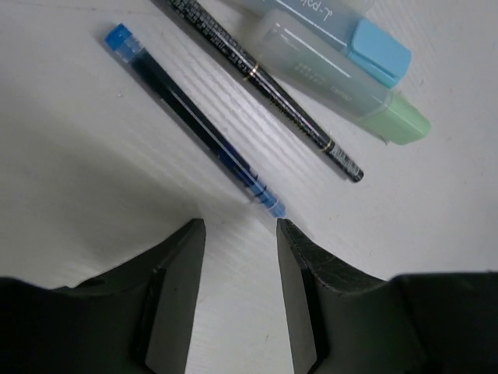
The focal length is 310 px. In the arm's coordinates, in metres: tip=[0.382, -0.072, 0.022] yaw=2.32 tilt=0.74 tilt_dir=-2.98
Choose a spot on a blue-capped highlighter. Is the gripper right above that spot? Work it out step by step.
Blue-capped highlighter: pixel (338, 21)
Spot straight below the gripper: (231, 218)
Gap right in the picture ~ 0.048 m
Gap up in the picture ~ 0.092 m
Picture right, in the arm's axes = (cos(yaw), sin(yaw)) = (cos(2.32), sin(2.32)) = (-0.681, 0.732)
Picture up, in the arm's axes = (-sin(yaw), cos(yaw)) = (-0.732, -0.681)
Move = gap right * picture right + gap up * picture up = 0.048 * (-0.681, 0.732) + 0.092 * (-0.732, -0.681) = (-0.100, -0.028) m
New position = tip + move = (0.382, -0.072) + (-0.100, -0.028) = (0.282, -0.100) m
Distance to move = sqrt((-0.100)**2 + (-0.028)**2) = 0.104 m
Lined up (within 0.02 m)? 0.104 >= 0.02, so no
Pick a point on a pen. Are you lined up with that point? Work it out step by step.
Pen: pixel (120, 39)
Spot straight below the gripper: (231, 218)
Gap right in the picture ~ -0.044 m
Gap up in the picture ~ 0.080 m
Picture right, in the arm's axes = (cos(yaw), sin(yaw)) = (cos(2.32), sin(2.32)) = (-0.681, 0.732)
Picture up, in the arm's axes = (-sin(yaw), cos(yaw)) = (-0.732, -0.681)
Move = gap right * picture right + gap up * picture up = -0.044 * (-0.681, 0.732) + 0.080 * (-0.732, -0.681) = (-0.029, -0.087) m
New position = tip + move = (0.382, -0.072) + (-0.029, -0.087) = (0.353, -0.159) m
Distance to move = sqrt((-0.029)**2 + (-0.087)**2) = 0.092 m
Lined up (within 0.02 m)? 0.092 >= 0.02, so no
